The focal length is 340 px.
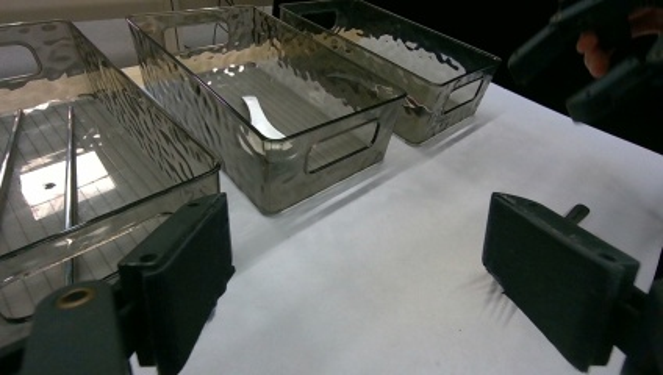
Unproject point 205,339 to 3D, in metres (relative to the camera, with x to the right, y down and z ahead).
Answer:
(-0.074, 0.090, 0.199)

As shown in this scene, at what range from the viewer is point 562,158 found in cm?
41.5

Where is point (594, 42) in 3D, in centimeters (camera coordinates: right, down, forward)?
(20.5, -11.3, 26.2)

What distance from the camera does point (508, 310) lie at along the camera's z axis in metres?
0.245

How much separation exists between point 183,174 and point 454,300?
8.62 inches

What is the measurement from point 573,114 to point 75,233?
0.954 feet

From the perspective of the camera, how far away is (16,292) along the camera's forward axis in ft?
0.657

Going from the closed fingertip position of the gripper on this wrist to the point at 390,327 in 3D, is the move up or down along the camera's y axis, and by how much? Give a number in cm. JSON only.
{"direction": "down", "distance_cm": 8.4}

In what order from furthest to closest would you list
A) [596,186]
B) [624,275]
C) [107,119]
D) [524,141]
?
1. [524,141]
2. [596,186]
3. [107,119]
4. [624,275]

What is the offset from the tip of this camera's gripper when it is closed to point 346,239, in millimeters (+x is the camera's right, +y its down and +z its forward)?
(2, 34, 158)

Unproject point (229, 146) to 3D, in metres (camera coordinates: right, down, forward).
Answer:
(-0.083, -0.034, 0.275)

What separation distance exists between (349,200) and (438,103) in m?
0.148

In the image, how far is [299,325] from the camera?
0.214m

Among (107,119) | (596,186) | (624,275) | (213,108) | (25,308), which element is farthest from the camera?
(596,186)

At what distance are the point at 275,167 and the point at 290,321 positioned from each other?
10.4cm

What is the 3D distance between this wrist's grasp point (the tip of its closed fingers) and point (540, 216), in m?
0.052

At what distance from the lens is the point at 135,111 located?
275 mm

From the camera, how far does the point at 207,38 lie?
1.364ft

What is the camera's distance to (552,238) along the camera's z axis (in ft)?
0.248

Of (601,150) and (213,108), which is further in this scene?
(601,150)

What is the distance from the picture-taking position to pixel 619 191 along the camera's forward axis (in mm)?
382

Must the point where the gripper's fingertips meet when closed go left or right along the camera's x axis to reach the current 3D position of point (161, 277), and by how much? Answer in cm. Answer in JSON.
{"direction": "left", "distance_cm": 4.1}

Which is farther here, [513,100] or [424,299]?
[513,100]

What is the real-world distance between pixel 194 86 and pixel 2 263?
0.184 metres

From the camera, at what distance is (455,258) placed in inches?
10.76

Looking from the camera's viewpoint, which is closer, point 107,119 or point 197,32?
point 107,119

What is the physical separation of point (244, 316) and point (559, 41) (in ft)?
0.985
